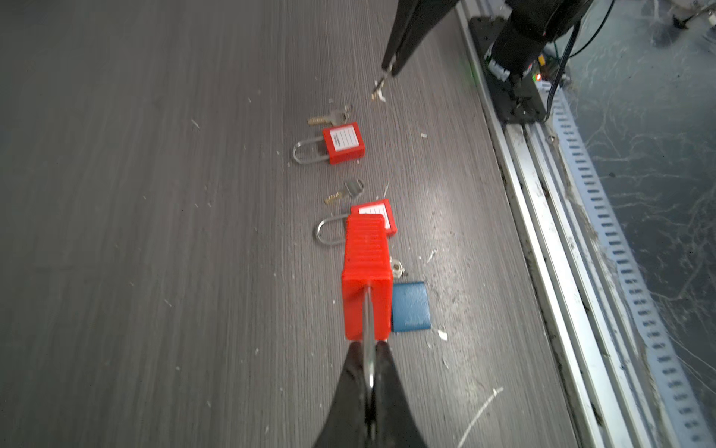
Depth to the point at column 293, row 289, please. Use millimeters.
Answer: 265 mm.
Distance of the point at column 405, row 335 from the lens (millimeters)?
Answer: The point at column 405, row 335 sits about 260 mm away.
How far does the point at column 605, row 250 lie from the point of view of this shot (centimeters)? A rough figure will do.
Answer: I'd estimate 30 cm.
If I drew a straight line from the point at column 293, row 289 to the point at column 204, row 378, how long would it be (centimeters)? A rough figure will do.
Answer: Somewhere around 11 cm.
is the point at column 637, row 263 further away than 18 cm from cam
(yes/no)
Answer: Yes.
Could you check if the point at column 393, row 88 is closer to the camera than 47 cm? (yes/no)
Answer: Yes.
